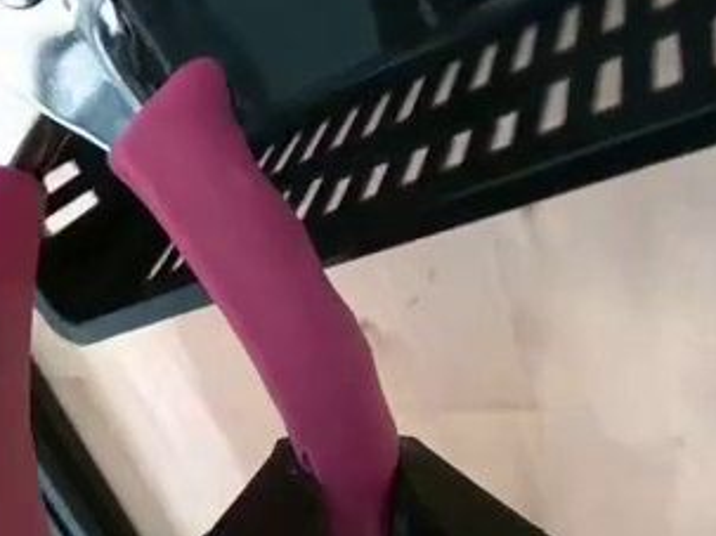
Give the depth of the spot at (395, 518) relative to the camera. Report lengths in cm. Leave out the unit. 8.7
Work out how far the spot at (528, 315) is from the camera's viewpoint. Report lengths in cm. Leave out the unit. 17.0
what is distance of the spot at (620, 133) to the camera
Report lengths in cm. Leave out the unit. 11.1
